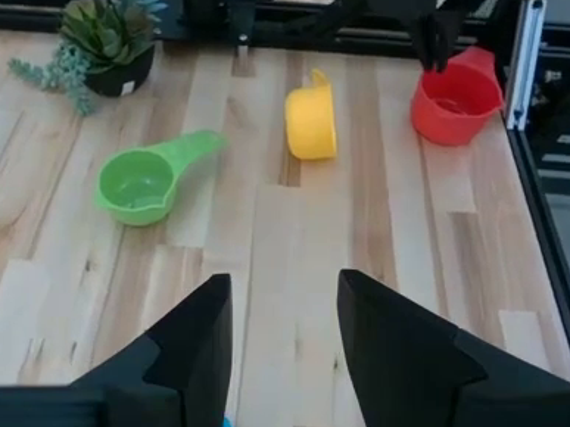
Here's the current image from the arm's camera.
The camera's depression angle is 56°.
